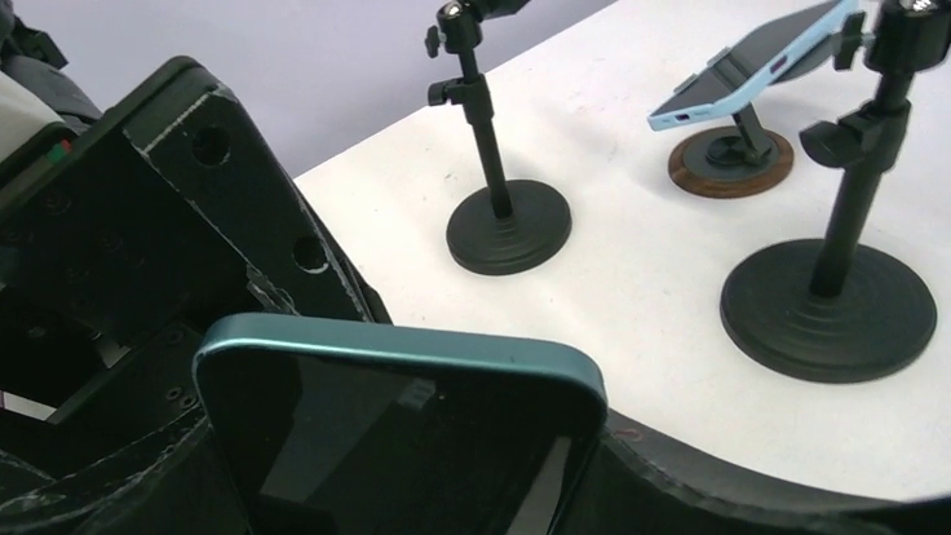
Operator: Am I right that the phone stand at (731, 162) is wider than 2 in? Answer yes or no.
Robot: Yes
